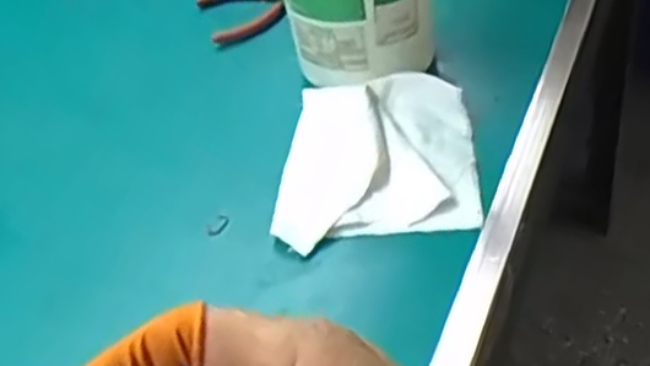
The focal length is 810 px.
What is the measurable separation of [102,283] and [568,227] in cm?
106.2

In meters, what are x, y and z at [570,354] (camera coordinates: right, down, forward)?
(0.376, 0.262, 1.231)

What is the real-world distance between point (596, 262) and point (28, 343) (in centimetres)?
104.9

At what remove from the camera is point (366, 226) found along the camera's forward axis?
46.6 centimetres

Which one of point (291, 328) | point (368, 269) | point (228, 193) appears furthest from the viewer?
point (228, 193)

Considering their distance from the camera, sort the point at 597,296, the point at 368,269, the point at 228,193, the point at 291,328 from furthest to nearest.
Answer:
the point at 597,296, the point at 228,193, the point at 368,269, the point at 291,328

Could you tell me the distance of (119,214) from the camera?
524 mm

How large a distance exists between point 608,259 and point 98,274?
1.037 meters

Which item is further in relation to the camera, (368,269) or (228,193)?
(228,193)

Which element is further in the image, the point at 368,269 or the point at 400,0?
the point at 400,0

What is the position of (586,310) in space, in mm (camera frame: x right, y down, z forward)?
(411, 200, 1263)

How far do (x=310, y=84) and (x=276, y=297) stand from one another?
0.190 meters

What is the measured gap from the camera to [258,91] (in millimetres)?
578

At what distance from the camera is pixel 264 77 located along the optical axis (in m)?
0.590

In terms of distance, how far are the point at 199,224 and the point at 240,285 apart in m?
0.060

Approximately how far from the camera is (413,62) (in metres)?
0.559

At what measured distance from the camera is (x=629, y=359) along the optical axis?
1.213 m

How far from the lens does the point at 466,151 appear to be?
19.56 inches

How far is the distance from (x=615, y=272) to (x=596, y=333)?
11.3 centimetres

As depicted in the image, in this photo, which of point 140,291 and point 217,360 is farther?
point 140,291

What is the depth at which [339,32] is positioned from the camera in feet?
1.760

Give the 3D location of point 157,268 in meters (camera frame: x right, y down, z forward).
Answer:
(-0.097, 0.049, 0.480)

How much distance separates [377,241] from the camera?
1.499 feet
